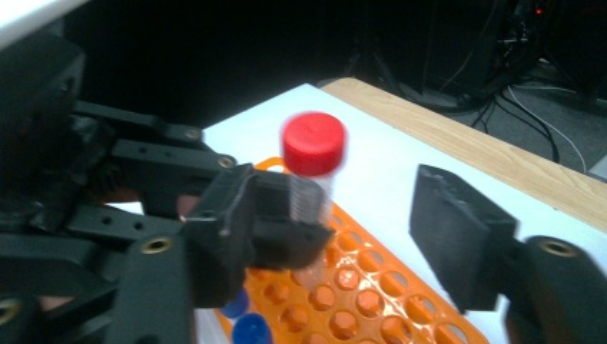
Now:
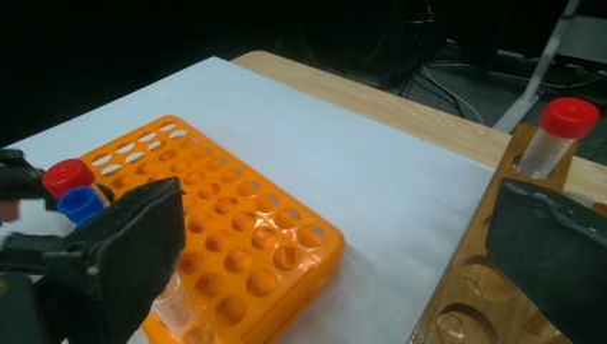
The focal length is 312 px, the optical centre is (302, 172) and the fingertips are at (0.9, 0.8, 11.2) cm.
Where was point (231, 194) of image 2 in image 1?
[351, 264]
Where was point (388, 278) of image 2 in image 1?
out of view
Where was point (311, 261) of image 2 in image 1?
out of view
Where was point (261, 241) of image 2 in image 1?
[393, 335]
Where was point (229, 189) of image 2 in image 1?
[349, 258]
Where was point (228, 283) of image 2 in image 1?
out of view
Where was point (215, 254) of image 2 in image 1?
[342, 342]
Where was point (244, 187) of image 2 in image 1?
[364, 257]
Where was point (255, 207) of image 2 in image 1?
[380, 287]
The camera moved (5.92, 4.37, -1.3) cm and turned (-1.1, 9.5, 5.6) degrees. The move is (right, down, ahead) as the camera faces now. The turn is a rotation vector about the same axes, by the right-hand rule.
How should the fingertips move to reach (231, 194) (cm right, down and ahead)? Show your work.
Same point in image 1: (351, 264)
Lens distortion: small
Without the rotation = (351, 264) rotated by (1.1, -9.5, -5.6) degrees = (307, 254)
Shift in x = 307 - 231 = 76 px
Pixels from centre = 307 - 302 = 5 px
Depth = (focal length * move right - pixels from centre * move ahead) / shift = (312 * 5.92 - 5 * (-1.3)) / 76 = (1847.04 - (-6.5)) / 76 = 1853.54 / 76 = 24.4 cm
Right of the camera = (x - centre x) * depth / focal length = (231 - 302) * 24.4 / 312 = -5.6 cm
Down from the camera = (y - centre y) * depth / focal length = (194 - 172) * 24.4 / 312 = 1.7 cm
From the fingertips = (right, down, depth) - fingertips = (-5.6, 1.7, 24.4) - (0.9, 0.8, 11.2) = (-6.5, 0.9, 13.2) cm
Would the fingertips close on that exact spot? no
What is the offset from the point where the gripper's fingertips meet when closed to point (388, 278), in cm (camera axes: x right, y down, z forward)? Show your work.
Same point in image 1: out of view, so can't triangulate
Depth by eye ~ 23.2 cm
Right of the camera ~ 6.5 cm
Down from the camera ~ 8.0 cm
From the fingertips = (right, down, depth) - fingertips = (6.5, 8.0, 23.2) - (0.9, 0.8, 11.2) = (5.6, 7.2, 12.0) cm
Would the fingertips close on that exact spot? no
